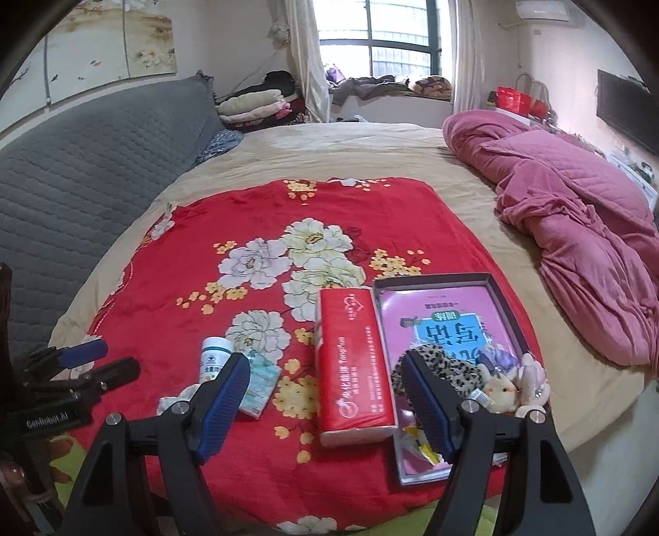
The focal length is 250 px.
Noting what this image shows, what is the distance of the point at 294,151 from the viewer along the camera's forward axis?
104.2 centimetres

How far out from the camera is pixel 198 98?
115.4cm

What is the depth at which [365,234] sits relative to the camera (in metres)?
0.535

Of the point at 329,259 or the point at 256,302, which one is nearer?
the point at 256,302

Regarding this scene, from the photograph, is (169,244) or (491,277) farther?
(169,244)

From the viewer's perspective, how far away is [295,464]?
0.233 m

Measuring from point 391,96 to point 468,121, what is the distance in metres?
2.041

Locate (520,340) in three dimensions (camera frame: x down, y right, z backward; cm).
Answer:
(8.0, 29.6, -29.8)

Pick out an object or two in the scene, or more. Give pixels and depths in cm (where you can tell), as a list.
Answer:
- quilted pink duvet [577,230]
- plush red floral blanket [173,288]: 46.0 cm
- shallow dark-rimmed box [504,305]: 34.4 cm
- small cream plush toy [504,390]: 23.4 cm
- red tissue pack [354,366]: 24.5 cm

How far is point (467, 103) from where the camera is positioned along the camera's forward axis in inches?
76.68

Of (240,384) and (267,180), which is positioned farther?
(267,180)

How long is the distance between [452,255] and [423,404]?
1.494 feet

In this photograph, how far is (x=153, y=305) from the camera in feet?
1.402

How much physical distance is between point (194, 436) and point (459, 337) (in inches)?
14.52

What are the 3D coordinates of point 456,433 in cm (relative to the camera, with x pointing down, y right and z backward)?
(4.7, 4.2, -6.5)

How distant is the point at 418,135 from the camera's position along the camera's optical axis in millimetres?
1226

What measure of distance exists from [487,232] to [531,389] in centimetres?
45.6

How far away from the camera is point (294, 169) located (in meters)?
0.861
